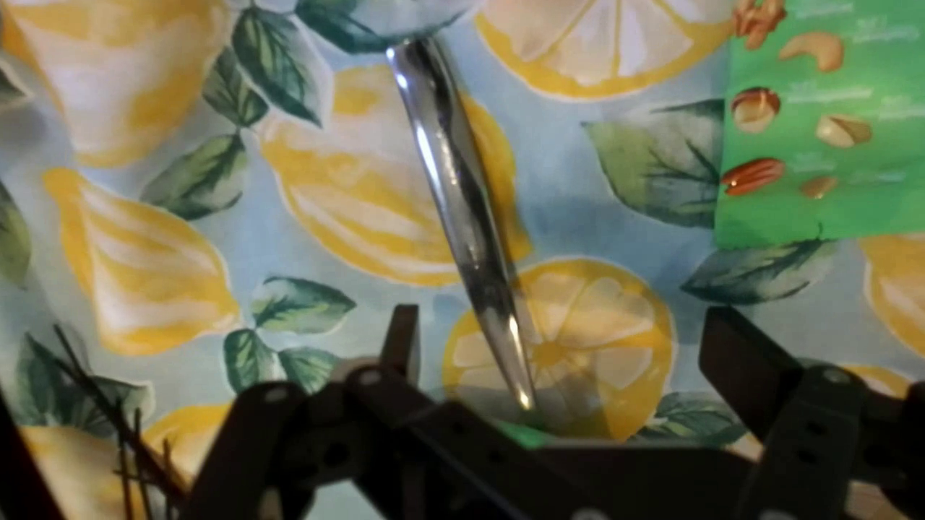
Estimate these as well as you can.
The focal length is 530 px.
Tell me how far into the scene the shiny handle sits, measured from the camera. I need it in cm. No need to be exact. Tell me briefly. 15 centimeters from the camera.
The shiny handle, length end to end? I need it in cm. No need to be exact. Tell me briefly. About 13 centimeters, I think.
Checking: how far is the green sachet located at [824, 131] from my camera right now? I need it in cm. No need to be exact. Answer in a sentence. It's roughly 13 centimeters from the lens.
